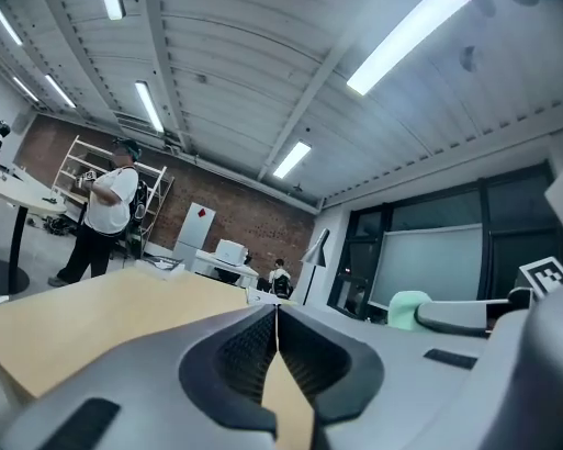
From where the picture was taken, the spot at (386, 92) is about 1.32 m away.
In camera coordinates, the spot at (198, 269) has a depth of 3.52 m.
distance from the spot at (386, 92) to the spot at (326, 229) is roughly 1.71 m
